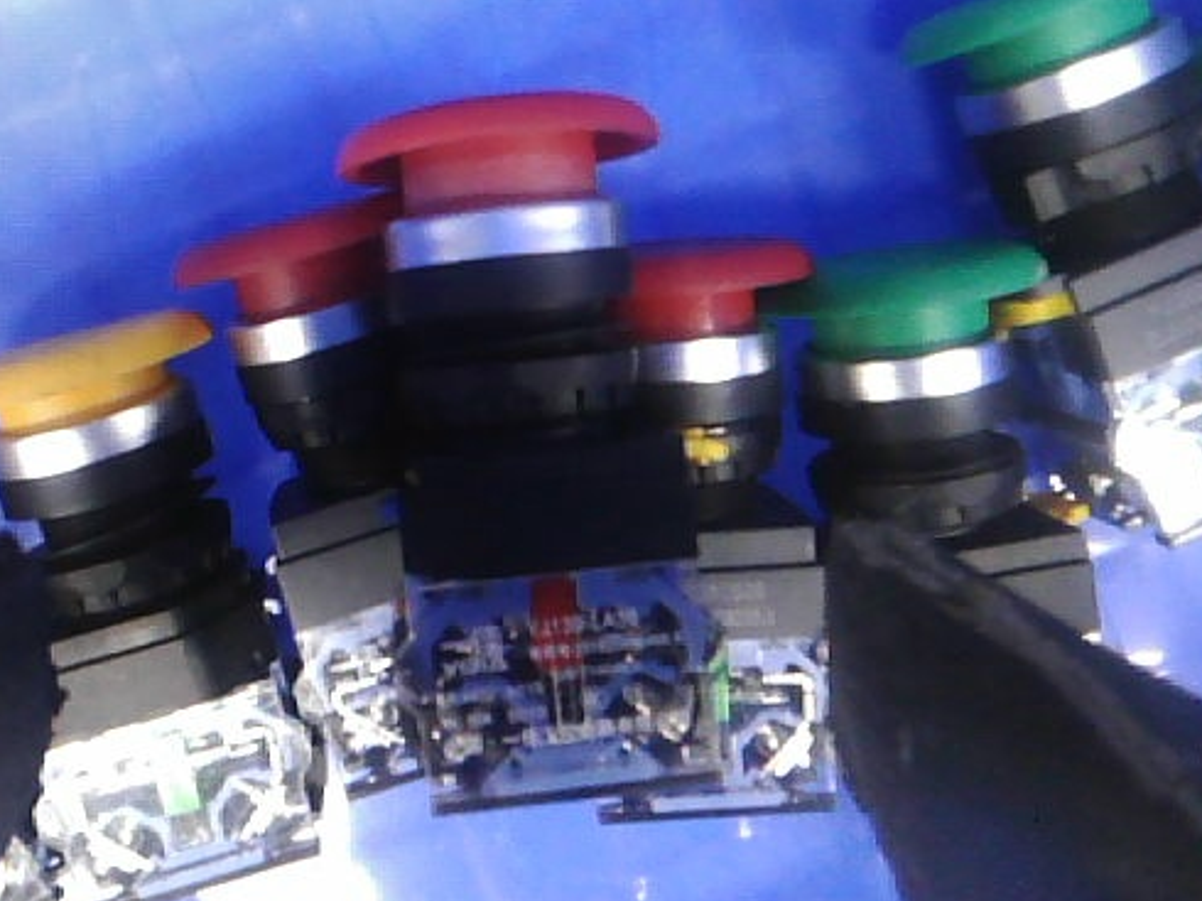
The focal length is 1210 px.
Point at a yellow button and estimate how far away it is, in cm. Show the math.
Position in the image: (67, 379)
Edges: (59, 336), (84, 421)
Span in the image = √((84 − 59)² + (421 − 336)²) = 89 px
True span ≈ 1.1 cm
Depth = focal length × true span / span in the image = 1210 × 1.1 / 89 = 15.0 cm
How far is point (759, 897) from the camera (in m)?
0.191
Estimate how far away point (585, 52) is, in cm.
18.2
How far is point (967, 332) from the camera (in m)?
0.158
